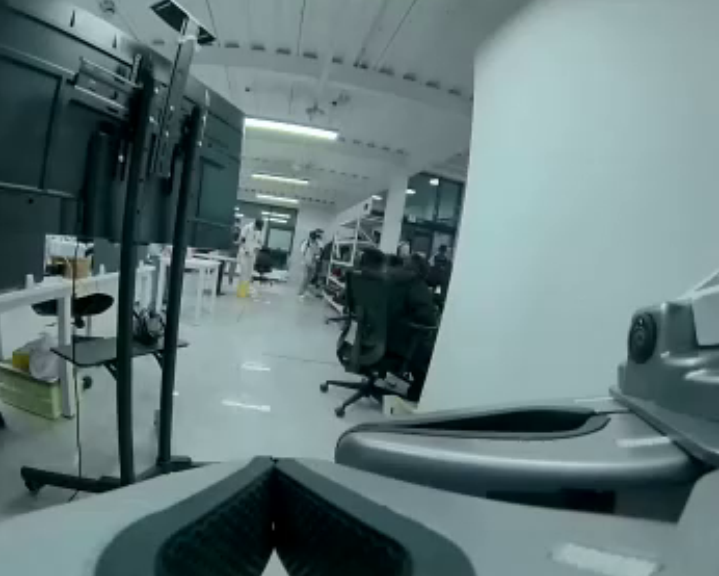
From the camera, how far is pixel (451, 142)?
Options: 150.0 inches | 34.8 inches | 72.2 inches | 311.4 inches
150.0 inches
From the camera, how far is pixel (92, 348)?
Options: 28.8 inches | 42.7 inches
28.8 inches
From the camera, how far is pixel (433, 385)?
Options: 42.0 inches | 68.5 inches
68.5 inches
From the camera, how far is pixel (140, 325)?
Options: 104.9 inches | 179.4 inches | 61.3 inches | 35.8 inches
35.8 inches
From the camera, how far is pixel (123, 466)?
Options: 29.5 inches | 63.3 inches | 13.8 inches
29.5 inches
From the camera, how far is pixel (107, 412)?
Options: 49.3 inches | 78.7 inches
49.3 inches
